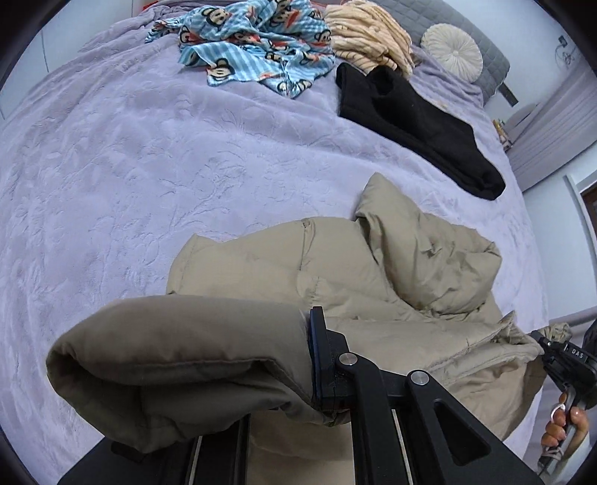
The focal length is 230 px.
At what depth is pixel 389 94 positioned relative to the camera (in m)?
0.33

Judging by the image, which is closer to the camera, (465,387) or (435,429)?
(435,429)

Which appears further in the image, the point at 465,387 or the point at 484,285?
the point at 484,285

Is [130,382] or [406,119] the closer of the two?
[130,382]

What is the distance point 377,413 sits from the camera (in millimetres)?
48

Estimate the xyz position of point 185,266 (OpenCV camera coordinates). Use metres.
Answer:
(-0.085, 0.009, 0.155)

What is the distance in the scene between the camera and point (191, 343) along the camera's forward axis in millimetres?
55

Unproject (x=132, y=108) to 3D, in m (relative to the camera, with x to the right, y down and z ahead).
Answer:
(-0.259, -0.227, 0.230)

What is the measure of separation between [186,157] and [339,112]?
0.26 m

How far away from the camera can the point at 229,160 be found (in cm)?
25.0

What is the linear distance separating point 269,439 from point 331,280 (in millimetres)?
141

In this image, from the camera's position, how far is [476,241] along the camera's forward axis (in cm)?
26.9

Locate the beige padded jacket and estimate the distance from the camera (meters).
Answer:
[372,269], 0.219 meters

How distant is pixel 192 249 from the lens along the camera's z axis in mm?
163

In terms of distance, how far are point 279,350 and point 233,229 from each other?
181 mm

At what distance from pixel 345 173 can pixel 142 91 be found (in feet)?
1.19

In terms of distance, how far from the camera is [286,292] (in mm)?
174

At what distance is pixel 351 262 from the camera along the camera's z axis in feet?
0.70

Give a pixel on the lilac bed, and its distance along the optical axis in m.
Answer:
(149,168), 0.214 m

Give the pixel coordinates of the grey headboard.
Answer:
(484, 41)
